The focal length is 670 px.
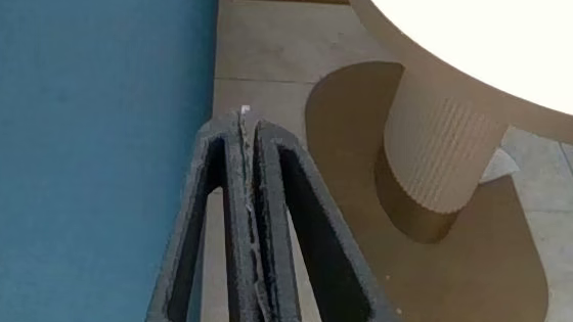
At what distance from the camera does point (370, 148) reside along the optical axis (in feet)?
4.493

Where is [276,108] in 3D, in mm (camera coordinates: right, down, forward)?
(-26, -112, 1438)

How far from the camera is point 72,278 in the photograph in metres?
0.602

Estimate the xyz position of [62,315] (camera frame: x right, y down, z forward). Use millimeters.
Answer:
(-202, 140, 579)

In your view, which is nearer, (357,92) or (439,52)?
(439,52)

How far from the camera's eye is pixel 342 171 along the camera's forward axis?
52.25 inches

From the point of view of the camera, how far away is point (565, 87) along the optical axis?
0.392 m

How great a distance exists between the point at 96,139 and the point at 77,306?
0.679 ft

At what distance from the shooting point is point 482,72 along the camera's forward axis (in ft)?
1.287

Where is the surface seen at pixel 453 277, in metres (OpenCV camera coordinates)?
(0.281, 0.200, 1.201)

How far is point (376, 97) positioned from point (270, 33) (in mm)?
316

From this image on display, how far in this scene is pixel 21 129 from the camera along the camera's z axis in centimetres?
71.6

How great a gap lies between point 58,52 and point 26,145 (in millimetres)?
163

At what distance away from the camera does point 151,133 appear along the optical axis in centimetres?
73.5

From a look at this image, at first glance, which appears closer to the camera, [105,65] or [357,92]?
[105,65]

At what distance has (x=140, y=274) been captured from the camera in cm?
61.5

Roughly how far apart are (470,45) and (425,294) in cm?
82.8

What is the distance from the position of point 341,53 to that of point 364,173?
14.76 inches

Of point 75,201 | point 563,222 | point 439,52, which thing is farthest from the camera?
point 563,222

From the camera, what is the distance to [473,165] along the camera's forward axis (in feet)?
3.553

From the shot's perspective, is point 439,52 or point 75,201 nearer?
point 439,52

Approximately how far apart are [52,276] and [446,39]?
0.408 m

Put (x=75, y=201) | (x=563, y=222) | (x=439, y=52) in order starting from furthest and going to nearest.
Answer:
(x=563, y=222) > (x=75, y=201) > (x=439, y=52)
